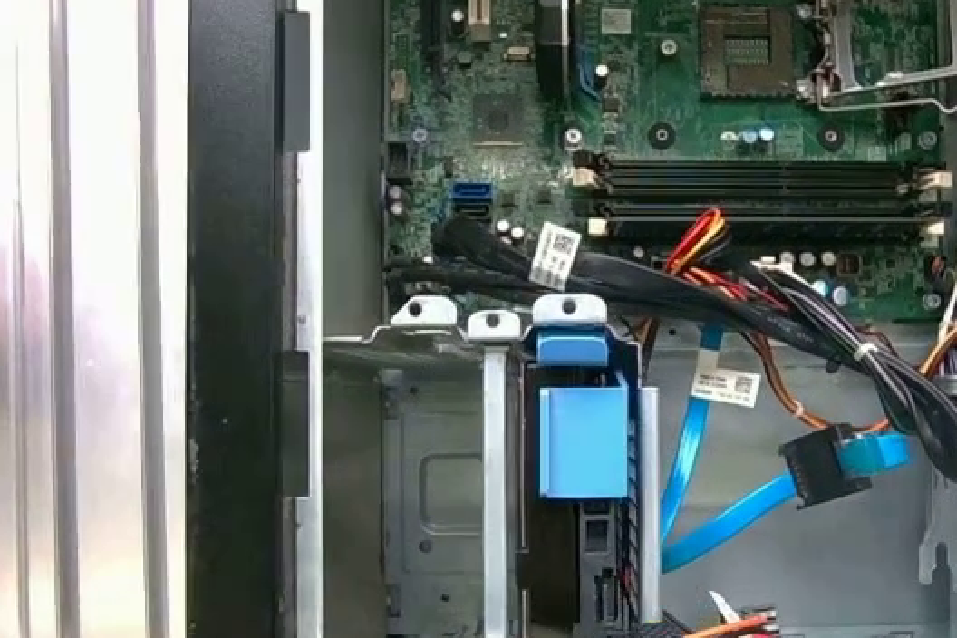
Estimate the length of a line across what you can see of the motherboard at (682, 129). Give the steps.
Physical size ≈ 24.5 cm
Edges: (386, 129), (939, 129)
Size in the image = 939 - 386 = 553 px
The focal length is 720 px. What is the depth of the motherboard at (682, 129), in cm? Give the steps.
Depth = focal length * physical size / size in the image = 720 * 24.5 / 553 = 31.9 cm
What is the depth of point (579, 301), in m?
0.170
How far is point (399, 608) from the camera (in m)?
0.320
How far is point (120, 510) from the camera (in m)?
0.325
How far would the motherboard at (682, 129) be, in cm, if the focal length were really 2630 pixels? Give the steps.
Depth = focal length * physical size / size in the image = 2630 * 24.5 / 553 = 116.5 cm
